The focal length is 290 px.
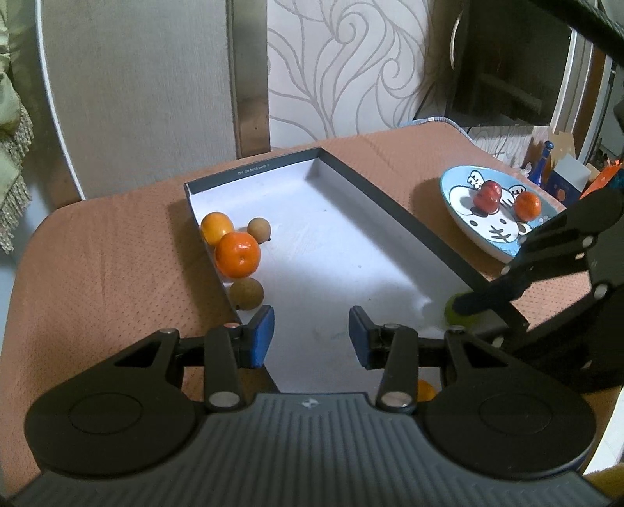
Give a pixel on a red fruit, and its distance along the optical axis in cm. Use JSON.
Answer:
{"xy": [487, 197], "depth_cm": 31.5}

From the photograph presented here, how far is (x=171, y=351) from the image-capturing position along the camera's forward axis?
0.081 meters

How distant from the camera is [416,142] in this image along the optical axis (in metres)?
0.495

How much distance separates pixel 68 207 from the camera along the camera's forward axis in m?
0.329

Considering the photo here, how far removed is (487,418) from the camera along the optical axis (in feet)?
0.150

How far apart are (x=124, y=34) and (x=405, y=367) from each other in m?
0.461

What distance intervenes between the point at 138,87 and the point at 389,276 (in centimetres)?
40.7

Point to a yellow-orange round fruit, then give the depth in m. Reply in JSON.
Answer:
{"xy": [217, 228], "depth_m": 0.255}

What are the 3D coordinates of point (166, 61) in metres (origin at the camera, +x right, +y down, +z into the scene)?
(-0.204, -0.257, 0.314)

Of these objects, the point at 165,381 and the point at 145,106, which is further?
the point at 145,106

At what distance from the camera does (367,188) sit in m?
0.295

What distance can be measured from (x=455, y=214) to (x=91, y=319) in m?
0.368

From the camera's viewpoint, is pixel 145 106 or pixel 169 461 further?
pixel 145 106

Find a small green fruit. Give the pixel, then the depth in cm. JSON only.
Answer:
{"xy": [456, 315], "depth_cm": 19.9}

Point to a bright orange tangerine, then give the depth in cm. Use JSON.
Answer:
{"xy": [237, 255], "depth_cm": 22.7}

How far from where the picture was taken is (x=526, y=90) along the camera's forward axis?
0.714 m

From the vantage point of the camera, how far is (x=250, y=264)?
23.4 centimetres

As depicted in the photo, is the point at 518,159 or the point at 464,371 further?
the point at 518,159

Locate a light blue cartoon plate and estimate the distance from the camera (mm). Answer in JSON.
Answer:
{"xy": [458, 187], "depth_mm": 356}

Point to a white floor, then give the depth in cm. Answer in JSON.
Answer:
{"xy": [351, 249], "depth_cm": 27.8}

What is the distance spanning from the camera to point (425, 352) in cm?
9.4

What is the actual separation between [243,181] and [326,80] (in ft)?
1.083

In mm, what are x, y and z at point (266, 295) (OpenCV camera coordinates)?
(-36, 42, 234)
